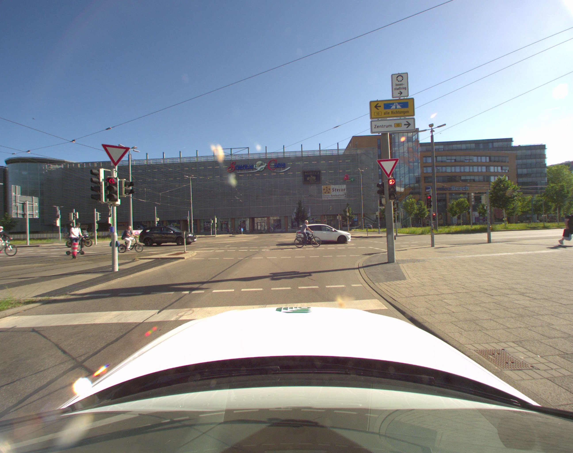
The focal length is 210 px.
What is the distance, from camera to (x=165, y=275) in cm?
664

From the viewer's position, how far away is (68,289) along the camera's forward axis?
5238 mm

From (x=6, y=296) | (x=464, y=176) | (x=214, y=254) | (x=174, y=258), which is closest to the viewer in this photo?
(x=6, y=296)

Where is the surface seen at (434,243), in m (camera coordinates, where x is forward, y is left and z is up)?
(14.99, -10.10, -1.27)

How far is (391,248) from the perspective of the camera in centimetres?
1288

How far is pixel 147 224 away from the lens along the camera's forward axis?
216 ft

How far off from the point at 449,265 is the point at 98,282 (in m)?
10.6

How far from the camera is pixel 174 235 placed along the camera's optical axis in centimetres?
1851

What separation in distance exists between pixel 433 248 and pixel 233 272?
10710 millimetres

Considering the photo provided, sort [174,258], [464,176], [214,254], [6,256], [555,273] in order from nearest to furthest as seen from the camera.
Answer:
[555,273], [174,258], [214,254], [6,256], [464,176]

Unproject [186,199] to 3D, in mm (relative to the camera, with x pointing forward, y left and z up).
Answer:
(64746, 31534, 7584)

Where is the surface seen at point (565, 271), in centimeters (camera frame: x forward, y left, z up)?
(539, -692, -115)

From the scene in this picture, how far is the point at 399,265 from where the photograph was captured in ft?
24.3

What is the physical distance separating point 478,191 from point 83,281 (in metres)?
90.5

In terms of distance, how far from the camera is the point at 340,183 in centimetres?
6230

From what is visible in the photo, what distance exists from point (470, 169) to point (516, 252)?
77.9 metres

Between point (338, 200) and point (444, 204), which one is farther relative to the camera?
point (444, 204)

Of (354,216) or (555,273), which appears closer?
(555,273)

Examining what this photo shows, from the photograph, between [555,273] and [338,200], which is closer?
[555,273]

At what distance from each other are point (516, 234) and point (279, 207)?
50044 mm

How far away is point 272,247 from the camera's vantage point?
14.8 meters

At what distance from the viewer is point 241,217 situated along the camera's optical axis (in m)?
64.5

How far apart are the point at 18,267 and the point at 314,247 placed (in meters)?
13.8
